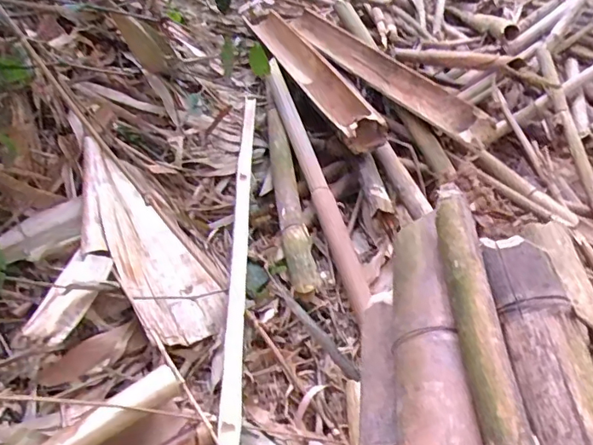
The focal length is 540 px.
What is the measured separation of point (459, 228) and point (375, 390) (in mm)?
193

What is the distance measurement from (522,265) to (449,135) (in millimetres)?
564

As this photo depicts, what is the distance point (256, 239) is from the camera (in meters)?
0.98

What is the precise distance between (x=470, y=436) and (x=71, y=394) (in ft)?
1.56

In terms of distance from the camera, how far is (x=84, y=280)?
0.74m

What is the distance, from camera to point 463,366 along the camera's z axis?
48.9cm

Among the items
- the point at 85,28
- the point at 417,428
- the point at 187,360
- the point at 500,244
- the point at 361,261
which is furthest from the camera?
the point at 85,28

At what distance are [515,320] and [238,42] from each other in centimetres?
108.2

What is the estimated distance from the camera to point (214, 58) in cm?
125.5

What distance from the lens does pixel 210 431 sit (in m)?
0.62

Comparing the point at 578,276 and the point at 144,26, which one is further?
the point at 144,26

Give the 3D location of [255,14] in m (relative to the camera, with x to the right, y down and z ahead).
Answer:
(-0.117, -0.588, 1.519)

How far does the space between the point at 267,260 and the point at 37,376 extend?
0.36 m

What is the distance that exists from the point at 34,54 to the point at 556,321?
0.74m

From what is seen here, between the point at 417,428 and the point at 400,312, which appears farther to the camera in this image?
the point at 400,312

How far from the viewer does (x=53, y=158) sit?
33.30 inches

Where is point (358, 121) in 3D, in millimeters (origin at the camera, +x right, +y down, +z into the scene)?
(109, -178, 950)

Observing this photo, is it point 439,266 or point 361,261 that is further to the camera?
point 361,261

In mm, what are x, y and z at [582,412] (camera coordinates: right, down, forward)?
(230, 153, 433)

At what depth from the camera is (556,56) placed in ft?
4.48

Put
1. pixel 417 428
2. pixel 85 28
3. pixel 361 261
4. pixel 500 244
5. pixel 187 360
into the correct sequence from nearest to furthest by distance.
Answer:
pixel 417 428 < pixel 500 244 < pixel 187 360 < pixel 361 261 < pixel 85 28

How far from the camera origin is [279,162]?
1018mm

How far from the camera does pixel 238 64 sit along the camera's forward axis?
4.334 ft
